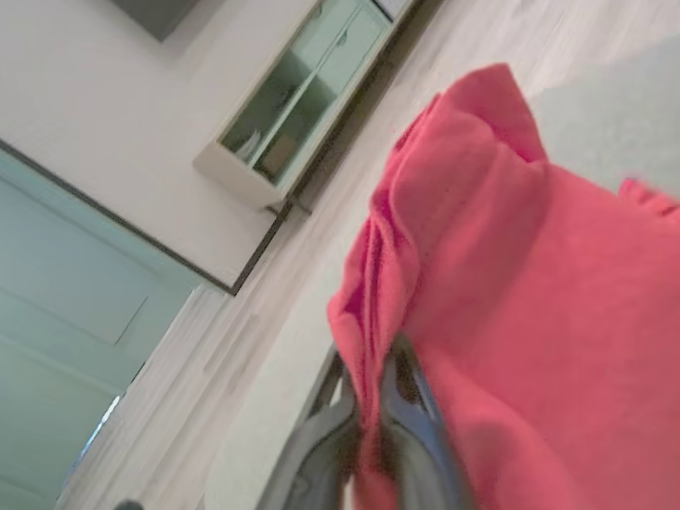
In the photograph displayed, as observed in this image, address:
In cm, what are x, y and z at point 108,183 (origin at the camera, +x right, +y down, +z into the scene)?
(-97.7, -29.7, 202.6)

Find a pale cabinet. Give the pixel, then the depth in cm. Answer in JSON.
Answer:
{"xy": [300, 98], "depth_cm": 214.2}

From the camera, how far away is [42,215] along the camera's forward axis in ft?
8.050

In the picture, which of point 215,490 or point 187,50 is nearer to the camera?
point 215,490

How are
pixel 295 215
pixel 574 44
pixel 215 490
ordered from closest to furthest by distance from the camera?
1. pixel 215 490
2. pixel 574 44
3. pixel 295 215

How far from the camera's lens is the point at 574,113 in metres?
0.316

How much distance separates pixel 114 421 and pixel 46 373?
1.520 ft

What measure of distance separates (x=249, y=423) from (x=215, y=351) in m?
1.654

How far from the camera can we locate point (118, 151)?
2.025 metres

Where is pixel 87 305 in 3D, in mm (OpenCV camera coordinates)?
(-1400, 282, 2590)

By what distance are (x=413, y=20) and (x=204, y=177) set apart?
4.914 ft

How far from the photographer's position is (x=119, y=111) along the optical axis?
201.1 cm

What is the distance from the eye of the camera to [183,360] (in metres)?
2.328

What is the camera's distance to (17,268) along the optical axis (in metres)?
2.430

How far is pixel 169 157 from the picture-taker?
82.85 inches

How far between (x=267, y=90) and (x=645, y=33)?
60.13 inches

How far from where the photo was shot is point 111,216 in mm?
2047

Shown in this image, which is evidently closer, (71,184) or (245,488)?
(245,488)
